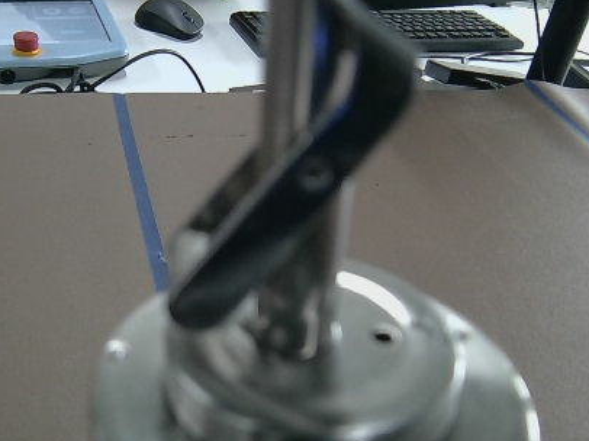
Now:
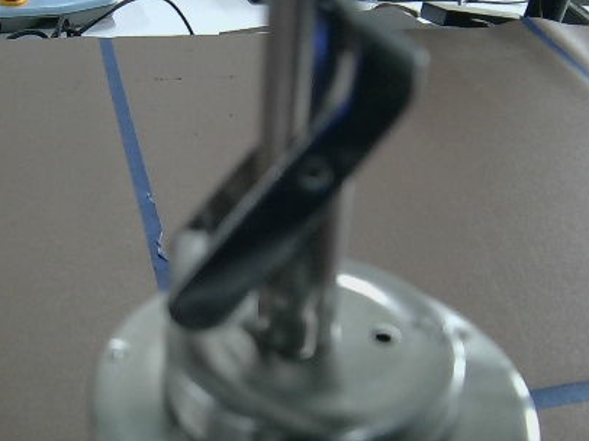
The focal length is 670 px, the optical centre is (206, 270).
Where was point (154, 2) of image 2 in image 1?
[166, 58]
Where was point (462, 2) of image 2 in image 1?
[465, 59]
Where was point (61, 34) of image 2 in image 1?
[75, 87]
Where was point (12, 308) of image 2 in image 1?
[24, 368]
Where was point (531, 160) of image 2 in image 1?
[537, 225]
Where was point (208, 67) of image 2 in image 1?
[219, 125]
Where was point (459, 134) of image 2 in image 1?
[465, 197]
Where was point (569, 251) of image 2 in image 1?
[576, 319]
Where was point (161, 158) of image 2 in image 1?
[173, 217]
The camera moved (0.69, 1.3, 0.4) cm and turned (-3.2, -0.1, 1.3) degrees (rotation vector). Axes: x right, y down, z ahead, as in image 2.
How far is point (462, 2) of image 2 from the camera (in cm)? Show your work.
In image 1: (465, 59)
Lens distortion: small
Corrected for the turn = (465, 59) rotated by (3.2, 0.1, -1.3) degrees = (466, 11)
Disparity in y = 11 - 2 = 9 px, too small to triangulate
Depth by eye ≈ 99.5 cm
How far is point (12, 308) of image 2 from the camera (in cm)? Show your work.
In image 1: (24, 368)
Lens distortion: small
Corrected for the turn = (24, 368) rotated by (3.2, 0.1, -1.3) degrees = (28, 334)
Disparity in y = 334 - 308 = 26 px
Pixels from centre = 334 - 270 = 64 px
Depth = (focal length · move down - pixels from centre · move ahead) / disparity = (670 · 1.3 - 64 · 0.4) / 26 = (871 - 25.6) / 26 = 845.4 / 26 = 32.5 cm
